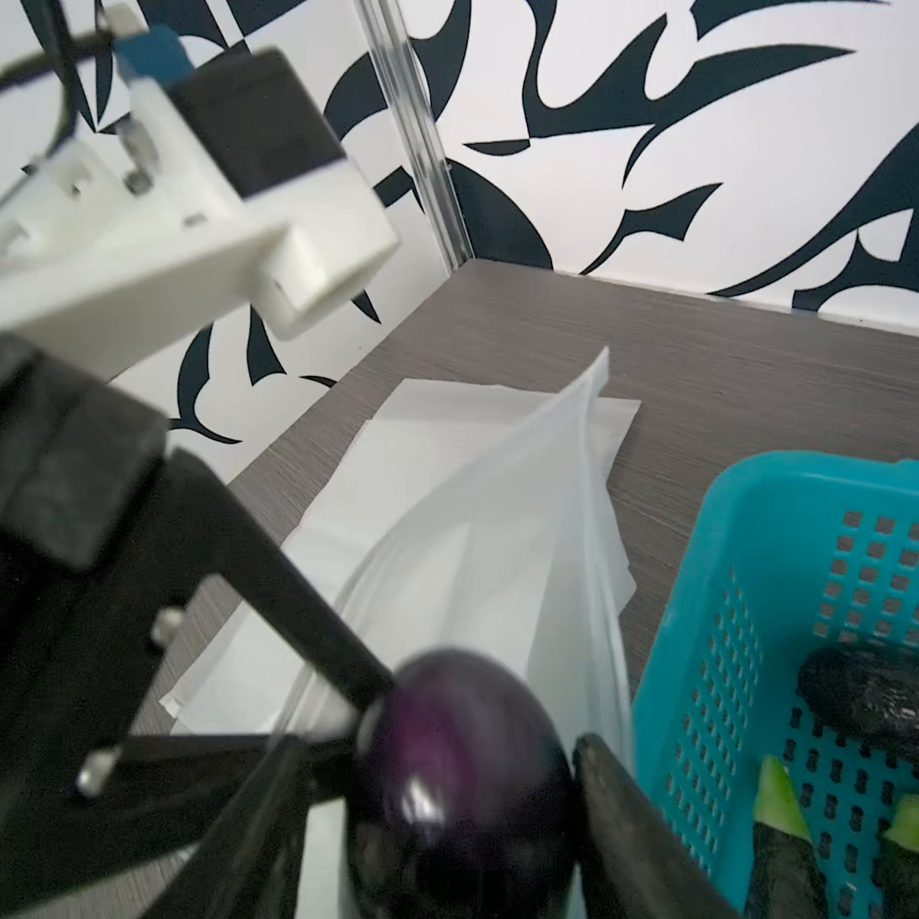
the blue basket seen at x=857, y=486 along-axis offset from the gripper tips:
12.1 cm.
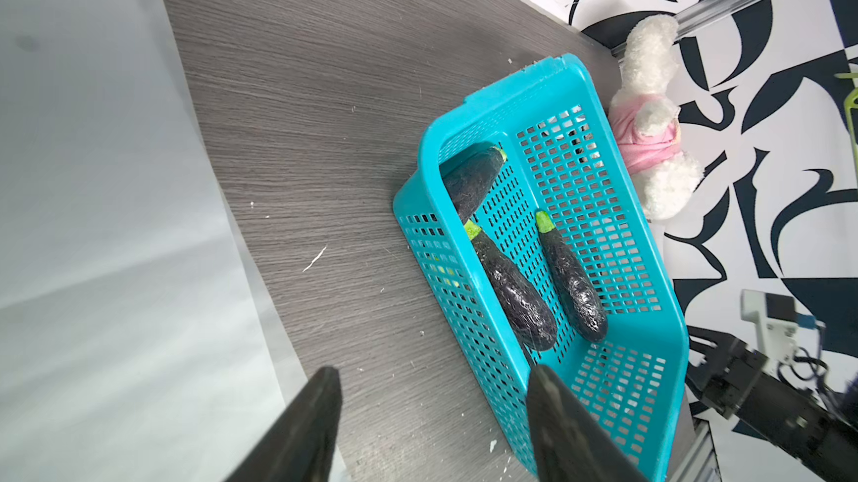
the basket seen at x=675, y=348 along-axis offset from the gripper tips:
19.9 cm.
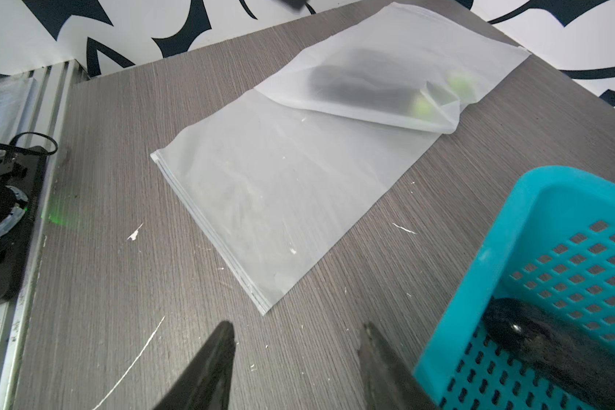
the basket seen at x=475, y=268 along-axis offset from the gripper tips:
3.7 cm.
